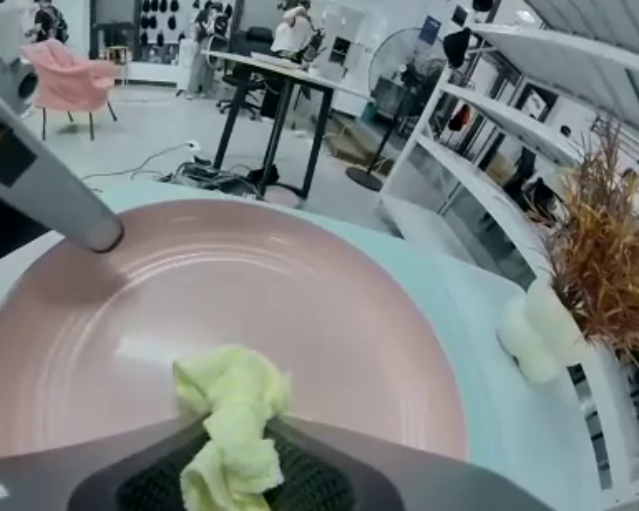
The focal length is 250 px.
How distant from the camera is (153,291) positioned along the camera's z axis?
0.421ft

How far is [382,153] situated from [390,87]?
5.844 ft

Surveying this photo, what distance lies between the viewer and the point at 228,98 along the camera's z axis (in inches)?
128.38

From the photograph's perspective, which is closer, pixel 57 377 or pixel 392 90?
pixel 57 377

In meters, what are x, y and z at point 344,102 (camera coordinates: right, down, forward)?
(0.505, -2.449, 3.895)

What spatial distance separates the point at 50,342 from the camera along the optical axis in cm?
7.3

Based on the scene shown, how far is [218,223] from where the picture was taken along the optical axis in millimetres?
165

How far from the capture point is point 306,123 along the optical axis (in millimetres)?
3556

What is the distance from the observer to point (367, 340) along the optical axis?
0.164 m

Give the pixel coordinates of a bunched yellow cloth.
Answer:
(229, 432)

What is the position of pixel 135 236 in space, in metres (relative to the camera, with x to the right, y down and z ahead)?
(-0.113, -0.015, 0.128)

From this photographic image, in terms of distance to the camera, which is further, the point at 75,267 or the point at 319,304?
the point at 319,304

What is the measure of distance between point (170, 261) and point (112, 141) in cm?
226.4

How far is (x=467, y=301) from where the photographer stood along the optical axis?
0.287m

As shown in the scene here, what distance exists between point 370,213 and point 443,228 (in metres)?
0.553

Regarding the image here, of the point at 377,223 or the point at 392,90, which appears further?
the point at 392,90

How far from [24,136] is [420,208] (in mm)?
2186

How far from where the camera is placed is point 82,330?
91 millimetres
